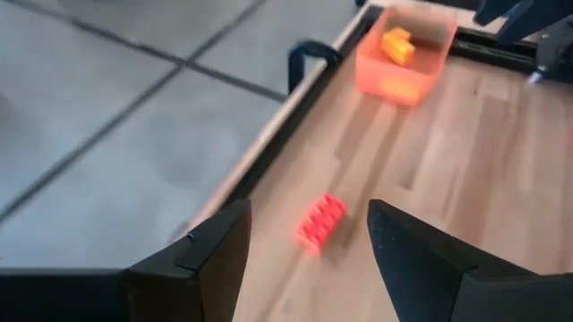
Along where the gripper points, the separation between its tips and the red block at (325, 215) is 20 cm.
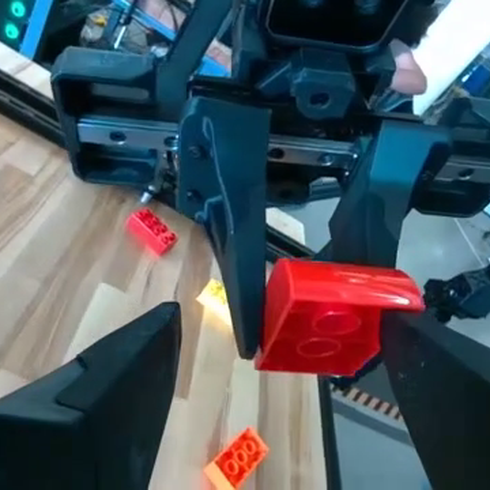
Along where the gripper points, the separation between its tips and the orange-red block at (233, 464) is 22 cm.
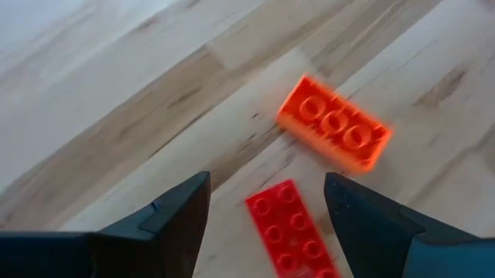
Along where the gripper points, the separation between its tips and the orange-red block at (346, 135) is 5 cm.
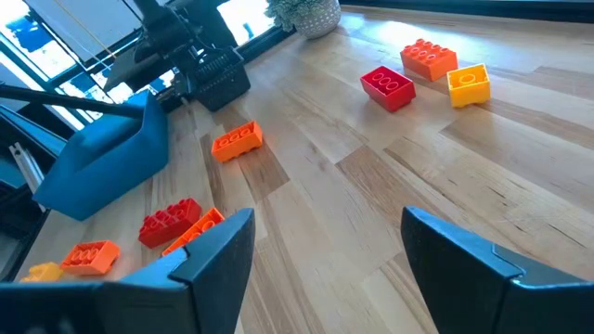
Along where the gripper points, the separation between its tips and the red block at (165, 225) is 18 cm.
